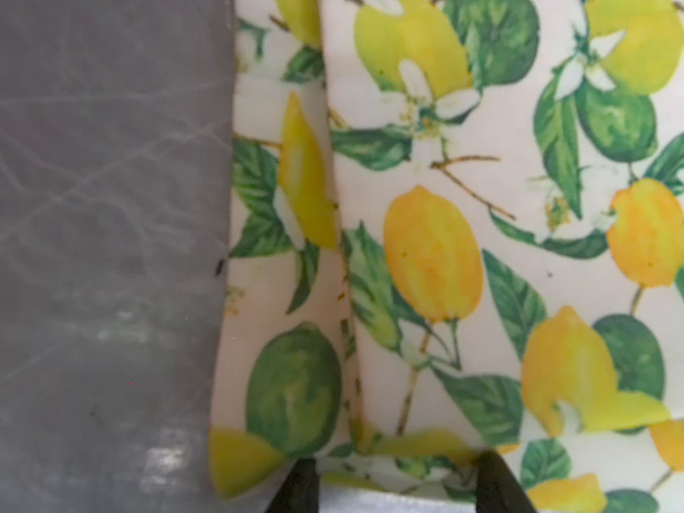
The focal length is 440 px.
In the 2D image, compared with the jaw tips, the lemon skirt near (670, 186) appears higher.
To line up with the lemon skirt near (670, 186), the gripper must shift right.
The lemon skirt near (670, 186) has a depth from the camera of 11 cm.
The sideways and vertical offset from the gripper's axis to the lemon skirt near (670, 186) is 6 cm right and 5 cm up.
